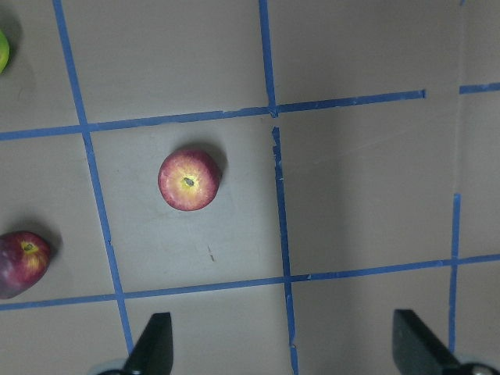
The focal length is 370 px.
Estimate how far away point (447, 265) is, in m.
0.539
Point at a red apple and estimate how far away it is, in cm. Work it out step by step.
Pixel: (190, 175)
Edge pixels: (158, 180), (219, 180)
Size in the image = 219 - 158 = 61 px
Real size ~ 7.3 cm
Distance from the camera = focal length * real size / size in the image = 370 * 7.3 / 61 = 44.3 cm
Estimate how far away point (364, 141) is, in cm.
47.9
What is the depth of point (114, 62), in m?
0.442
